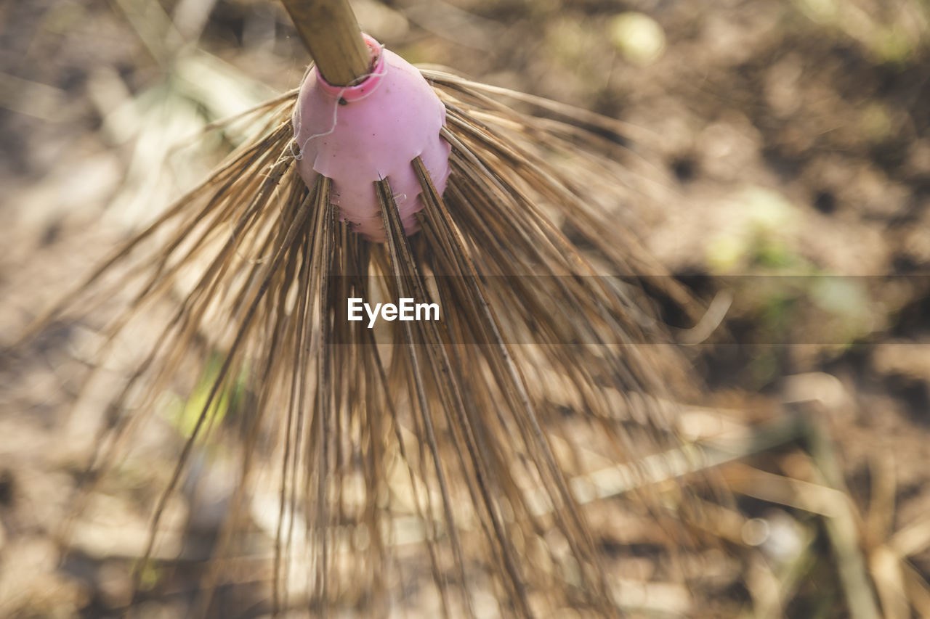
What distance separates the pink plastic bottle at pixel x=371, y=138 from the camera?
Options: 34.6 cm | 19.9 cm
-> 34.6 cm
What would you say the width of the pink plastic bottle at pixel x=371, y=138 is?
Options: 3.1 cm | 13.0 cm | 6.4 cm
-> 6.4 cm
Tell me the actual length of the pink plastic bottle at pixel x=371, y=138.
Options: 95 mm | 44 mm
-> 95 mm
